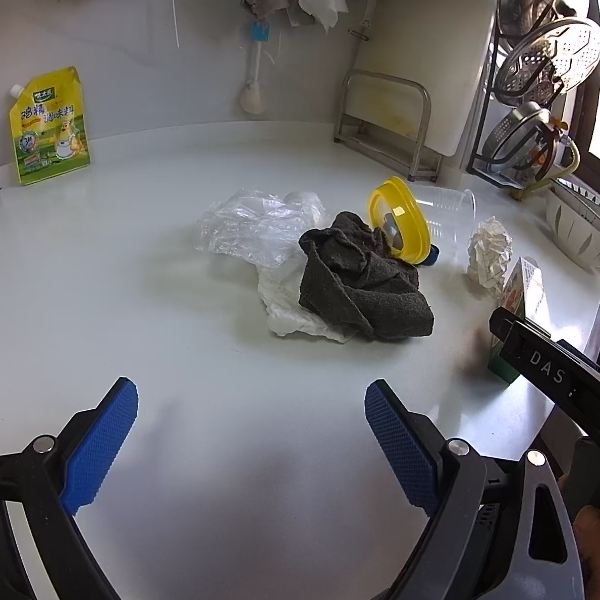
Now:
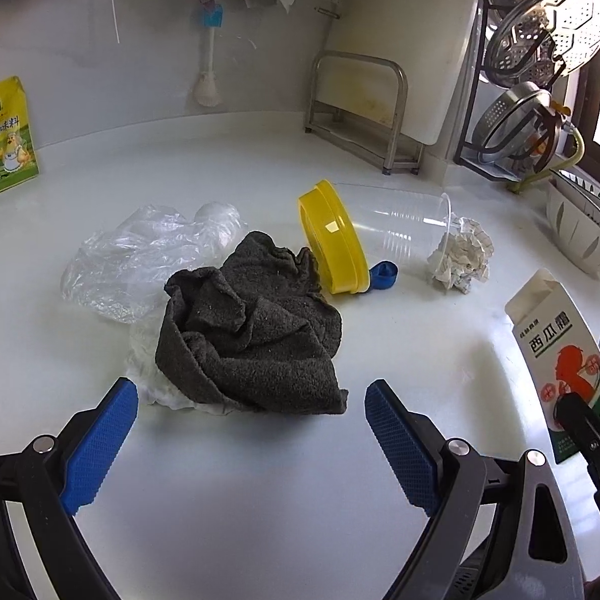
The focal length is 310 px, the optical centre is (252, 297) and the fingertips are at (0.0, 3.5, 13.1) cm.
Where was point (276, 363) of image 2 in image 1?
[390, 294]
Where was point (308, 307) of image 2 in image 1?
[394, 264]
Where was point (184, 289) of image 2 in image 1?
[315, 243]
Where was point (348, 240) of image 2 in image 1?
[417, 219]
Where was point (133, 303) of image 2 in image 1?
[274, 252]
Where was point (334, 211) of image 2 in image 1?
[406, 197]
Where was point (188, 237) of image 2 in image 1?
[295, 212]
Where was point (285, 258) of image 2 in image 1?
[369, 232]
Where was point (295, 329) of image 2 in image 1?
[393, 276]
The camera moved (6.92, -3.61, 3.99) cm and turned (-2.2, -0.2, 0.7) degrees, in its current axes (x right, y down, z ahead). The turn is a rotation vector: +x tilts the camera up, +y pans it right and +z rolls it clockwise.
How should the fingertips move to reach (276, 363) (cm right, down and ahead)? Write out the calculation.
In image 1: (390, 294)
Lens distortion: too large to triangulate
Depth ≈ 12.3 cm
Right of the camera = (x - centre x) * depth / focal length = (276 - 252) * 12.3 / 310 = 1.0 cm
Down from the camera = (y - centre y) * depth / focal length = (363 - 297) * 12.3 / 310 = 2.6 cm
Offset = (right, down, depth) - fingertips = (1.0, 2.6, 12.3) - (0.0, 3.5, 13.1) = (1.0, -0.9, -0.8) cm
Is that point where the fingertips would close? yes
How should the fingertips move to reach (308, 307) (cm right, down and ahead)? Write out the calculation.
In image 1: (394, 264)
Lens distortion: too large to triangulate
Depth ≈ 15.2 cm
Right of the camera = (x - centre x) * depth / focal length = (308 - 252) * 15.2 / 310 = 2.7 cm
Down from the camera = (y - centre y) * depth / focal length = (307 - 297) * 15.2 / 310 = 0.5 cm
Offset = (right, down, depth) - fingertips = (2.7, 0.5, 15.2) - (0.0, 3.5, 13.1) = (2.7, -3.0, 2.1) cm
Is that point where the fingertips would close? no
